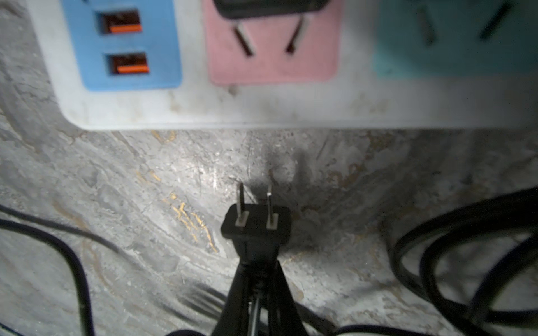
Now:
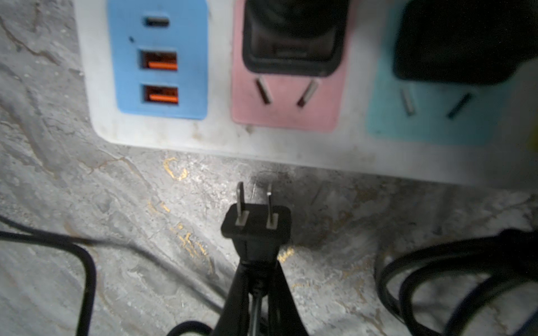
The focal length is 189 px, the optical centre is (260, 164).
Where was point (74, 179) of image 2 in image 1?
[56, 152]
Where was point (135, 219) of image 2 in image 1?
[125, 192]
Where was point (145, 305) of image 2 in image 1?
[145, 284]
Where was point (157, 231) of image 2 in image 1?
[150, 204]
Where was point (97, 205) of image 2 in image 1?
[83, 179]
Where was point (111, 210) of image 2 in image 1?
[99, 184]
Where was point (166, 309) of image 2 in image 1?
[167, 287]
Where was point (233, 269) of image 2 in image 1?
hidden
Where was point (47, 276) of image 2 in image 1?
[44, 259]
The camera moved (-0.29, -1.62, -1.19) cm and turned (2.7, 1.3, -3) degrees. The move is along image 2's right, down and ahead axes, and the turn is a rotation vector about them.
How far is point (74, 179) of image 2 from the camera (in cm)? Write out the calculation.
Same point in image 1: (56, 152)
Lens distortion: small
With the camera's turn undone = (56, 152) rotated by (-2.7, -1.3, 3) degrees = (48, 150)
Parallax in y = 150 - 179 = -29 px
Pixels from centre = 150 - 164 = -14 px
Depth = (focal length * move down - pixels from centre * move ahead) / parallax = (189 * (-1.62) - (-14) * (-1.19)) / (-29) = (-306.18 - 16.66) / (-29) = -322.84 / (-29) = 11.1 cm
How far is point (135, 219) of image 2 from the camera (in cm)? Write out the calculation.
Same point in image 1: (125, 192)
Lens distortion: small
With the camera's turn undone = (125, 192) rotated by (-2.7, -1.3, 3) degrees = (116, 194)
Parallax in y = 194 - 219 = -25 px
Pixels from centre = 194 - 164 = 30 px
Depth = (focal length * move down - pixels from centre * move ahead) / parallax = (189 * (-1.62) - 30 * (-1.19)) / (-25) = (-306.18 - (-35.7)) / (-25) = -270.48 / (-25) = 10.8 cm
